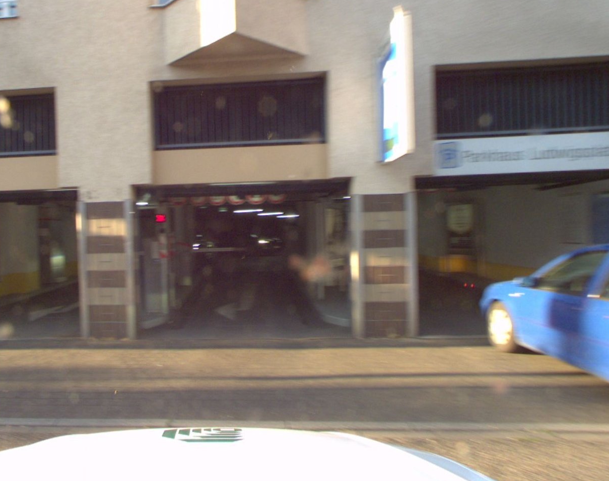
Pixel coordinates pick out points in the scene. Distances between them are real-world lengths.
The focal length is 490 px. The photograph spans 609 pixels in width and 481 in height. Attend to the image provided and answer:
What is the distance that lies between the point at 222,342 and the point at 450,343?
2989 mm

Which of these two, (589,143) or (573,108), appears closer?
(589,143)

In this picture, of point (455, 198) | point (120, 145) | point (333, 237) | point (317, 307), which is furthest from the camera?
point (455, 198)

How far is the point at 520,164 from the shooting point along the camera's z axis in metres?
7.71

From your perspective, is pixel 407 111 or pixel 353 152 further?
pixel 353 152

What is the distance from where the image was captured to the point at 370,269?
7286mm

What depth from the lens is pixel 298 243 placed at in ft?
52.6

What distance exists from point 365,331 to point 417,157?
252cm

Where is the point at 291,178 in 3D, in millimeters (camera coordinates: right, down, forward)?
(-262, -902, 7309)

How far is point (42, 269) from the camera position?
42.8 feet

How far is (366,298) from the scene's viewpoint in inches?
288

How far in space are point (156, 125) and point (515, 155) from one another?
515cm

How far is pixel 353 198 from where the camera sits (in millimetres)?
7235

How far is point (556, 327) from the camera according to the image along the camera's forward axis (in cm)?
553

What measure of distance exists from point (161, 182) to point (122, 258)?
128 centimetres

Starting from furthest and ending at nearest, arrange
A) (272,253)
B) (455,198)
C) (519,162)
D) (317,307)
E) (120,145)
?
1. (272,253)
2. (455,198)
3. (317,307)
4. (519,162)
5. (120,145)

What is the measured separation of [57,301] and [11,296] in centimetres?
113

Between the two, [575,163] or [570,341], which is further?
[575,163]

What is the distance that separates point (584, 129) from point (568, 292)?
5.14m

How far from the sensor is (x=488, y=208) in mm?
13070

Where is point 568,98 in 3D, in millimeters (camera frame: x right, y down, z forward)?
(3533, -1962, 7854)

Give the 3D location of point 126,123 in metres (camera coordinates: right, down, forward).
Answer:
(-2.68, -1.74, 6.89)

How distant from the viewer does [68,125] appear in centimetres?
675
